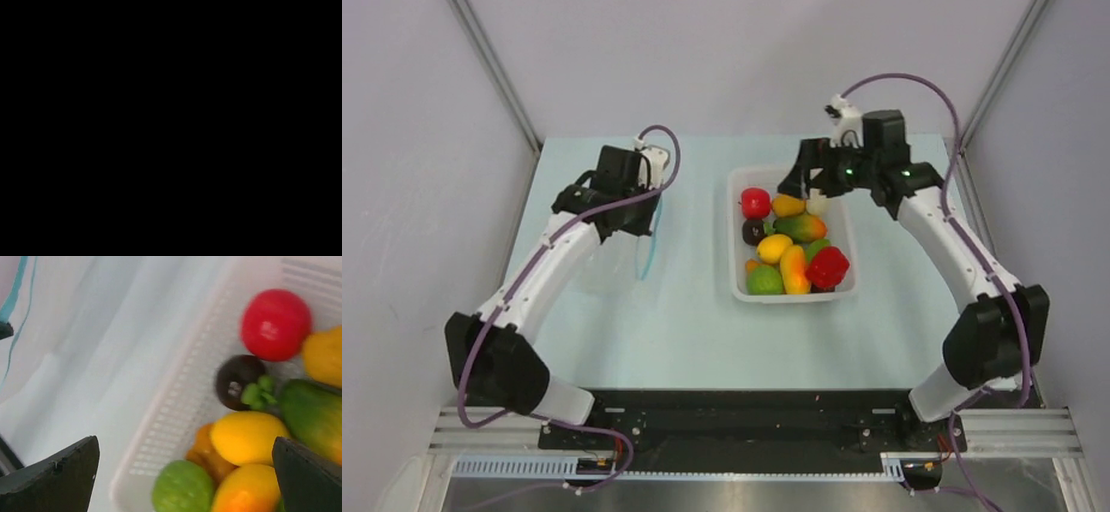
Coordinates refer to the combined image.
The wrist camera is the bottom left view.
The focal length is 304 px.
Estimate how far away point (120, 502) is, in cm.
35.4
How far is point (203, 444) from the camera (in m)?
0.38
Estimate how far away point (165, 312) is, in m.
0.48
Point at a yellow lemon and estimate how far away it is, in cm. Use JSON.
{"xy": [248, 438], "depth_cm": 31.6}
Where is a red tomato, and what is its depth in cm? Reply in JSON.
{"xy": [275, 324], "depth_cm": 31.0}
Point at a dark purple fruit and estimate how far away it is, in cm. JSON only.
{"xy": [238, 379], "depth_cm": 33.4}
